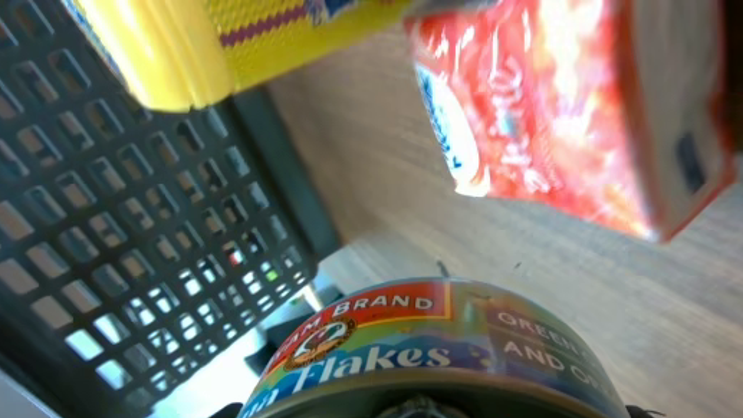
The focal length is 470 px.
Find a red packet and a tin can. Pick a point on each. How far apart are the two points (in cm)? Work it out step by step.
Red packet: pixel (571, 85), depth ≈ 8.0 cm
Tin can: pixel (433, 408), depth ≈ 6.3 cm
Gap across the image ≈ 5.5 cm
Depth gap = 8.0 − 6.3 = 1.7 cm
Straight-line distance = √(gap across the image² + depth gap²) = √(5.5² + 1.7²) = 5.8 cm
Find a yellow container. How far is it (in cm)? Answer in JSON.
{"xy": [190, 50], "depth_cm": 10.1}
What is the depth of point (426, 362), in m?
0.07
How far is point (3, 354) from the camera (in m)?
0.34
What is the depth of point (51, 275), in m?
0.35
